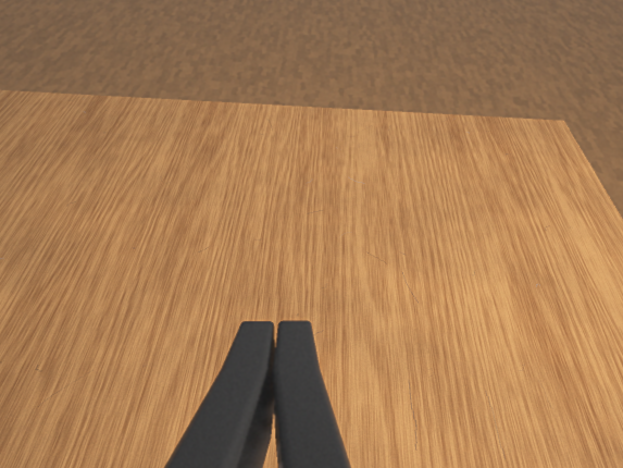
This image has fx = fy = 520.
(1) How far is the surface at (124, 427) located from the surface at (569, 113) in inches? A rough figure will do.
Solution: Best guess: 97 inches.
(2) What's the range from the camera to the surface at (124, 427) in inches? A rough figure will do.
Solution: 10 inches from the camera.
(3) Is the surface at (569, 113) more than 200 inches from where the picture was taken?
Solution: nope
(4) Find the distance between the surface at (5, 347) and the camera. In inches, please. A rough figure will do.
Solution: Somewhere near 11 inches.
(5) What's the distance to the surface at (284, 290) from the camera position in inches? A rough figure will do.
Solution: Roughly 13 inches from the viewpoint.
(6) checking depth order, the surface at (139, 443) or the surface at (615, 156) nearer the camera?
Solution: It's the surface at (139, 443).
(7) Judge whether the surface at (430, 184) lies more than 30 inches away from the camera.
Solution: nope
